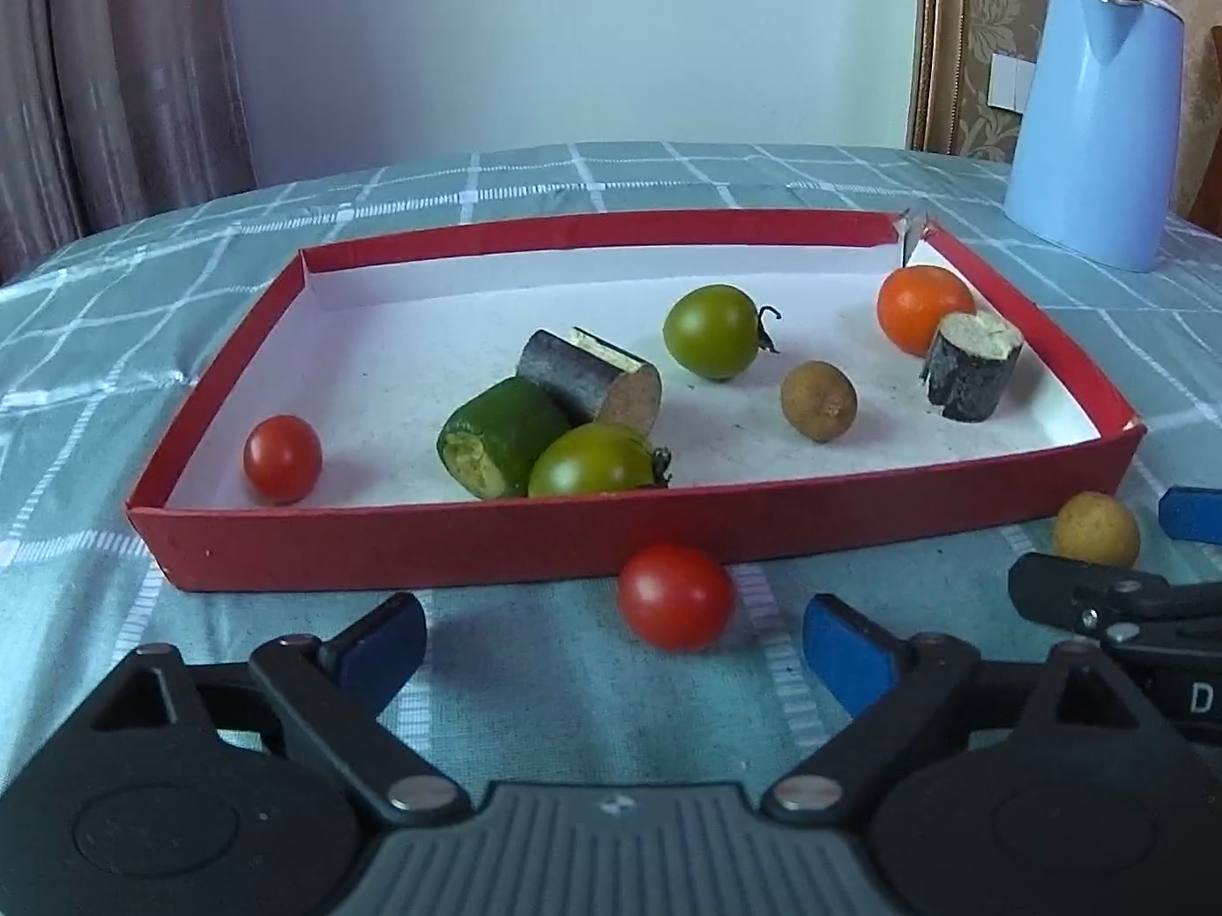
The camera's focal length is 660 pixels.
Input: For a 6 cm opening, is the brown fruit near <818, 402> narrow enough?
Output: yes
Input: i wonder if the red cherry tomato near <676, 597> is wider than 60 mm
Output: no
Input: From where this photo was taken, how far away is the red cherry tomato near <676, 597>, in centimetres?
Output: 14.5 cm
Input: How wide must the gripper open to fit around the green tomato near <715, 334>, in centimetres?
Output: 3.4 cm
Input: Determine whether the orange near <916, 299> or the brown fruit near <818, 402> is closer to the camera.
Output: the brown fruit
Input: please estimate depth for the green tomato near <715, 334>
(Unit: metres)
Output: 0.228 m
